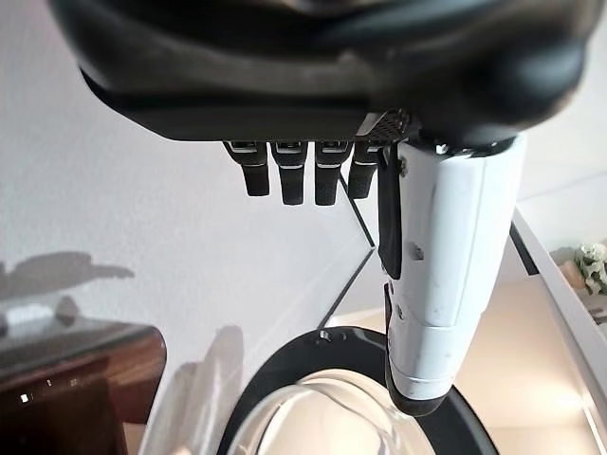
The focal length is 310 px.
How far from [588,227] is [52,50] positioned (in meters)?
1.767

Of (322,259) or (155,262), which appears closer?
(155,262)

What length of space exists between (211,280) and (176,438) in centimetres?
33.9

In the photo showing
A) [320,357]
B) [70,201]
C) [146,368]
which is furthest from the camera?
[70,201]

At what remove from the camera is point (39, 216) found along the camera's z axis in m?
0.548

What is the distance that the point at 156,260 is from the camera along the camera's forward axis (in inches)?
27.73

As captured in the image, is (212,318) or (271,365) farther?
(212,318)

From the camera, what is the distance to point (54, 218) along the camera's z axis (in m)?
0.566

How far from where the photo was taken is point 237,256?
2.932 feet

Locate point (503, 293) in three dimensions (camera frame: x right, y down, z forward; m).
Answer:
(0.472, 0.174, 0.759)

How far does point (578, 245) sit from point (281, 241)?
1.209 meters

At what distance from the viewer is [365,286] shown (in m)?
1.185

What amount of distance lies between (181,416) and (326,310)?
61.2cm

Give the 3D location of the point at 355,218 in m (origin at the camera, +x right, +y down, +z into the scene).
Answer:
(0.223, -0.022, 1.578)

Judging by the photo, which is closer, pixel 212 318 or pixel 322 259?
pixel 212 318

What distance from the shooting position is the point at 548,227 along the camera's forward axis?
1287 millimetres

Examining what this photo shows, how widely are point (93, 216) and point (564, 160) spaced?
1.542m

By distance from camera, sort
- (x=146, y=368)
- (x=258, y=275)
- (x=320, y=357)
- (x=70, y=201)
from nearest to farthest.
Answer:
(x=146, y=368)
(x=320, y=357)
(x=70, y=201)
(x=258, y=275)

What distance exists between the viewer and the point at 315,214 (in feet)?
4.234

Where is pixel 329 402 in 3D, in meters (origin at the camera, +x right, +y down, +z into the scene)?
(0.019, 0.191, 0.328)

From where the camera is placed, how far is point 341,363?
0.399 meters

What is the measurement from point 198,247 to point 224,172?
260mm

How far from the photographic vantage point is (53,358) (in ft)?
0.843
